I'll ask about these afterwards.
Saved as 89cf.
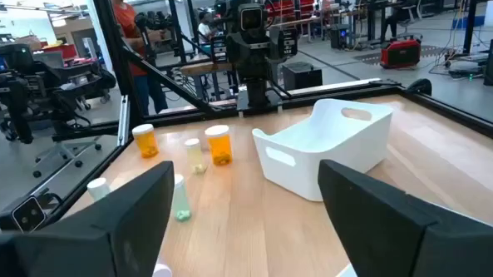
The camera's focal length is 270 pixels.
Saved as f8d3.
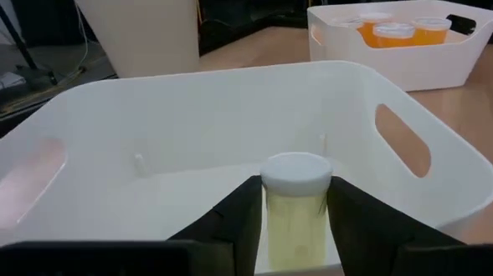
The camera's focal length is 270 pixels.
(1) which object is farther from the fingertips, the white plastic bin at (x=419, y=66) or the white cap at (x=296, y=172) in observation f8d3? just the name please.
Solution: white plastic bin
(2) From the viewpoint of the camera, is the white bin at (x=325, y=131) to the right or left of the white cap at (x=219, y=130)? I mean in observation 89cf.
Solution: right
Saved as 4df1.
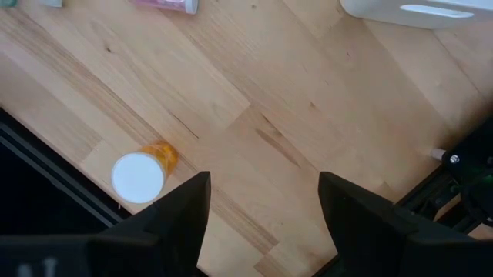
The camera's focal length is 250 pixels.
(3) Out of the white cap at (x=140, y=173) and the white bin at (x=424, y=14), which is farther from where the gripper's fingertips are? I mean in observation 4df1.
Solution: white bin
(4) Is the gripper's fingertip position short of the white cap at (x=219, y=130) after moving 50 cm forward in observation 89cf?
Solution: No.
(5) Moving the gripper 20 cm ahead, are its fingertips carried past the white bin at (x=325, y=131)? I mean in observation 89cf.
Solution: No.
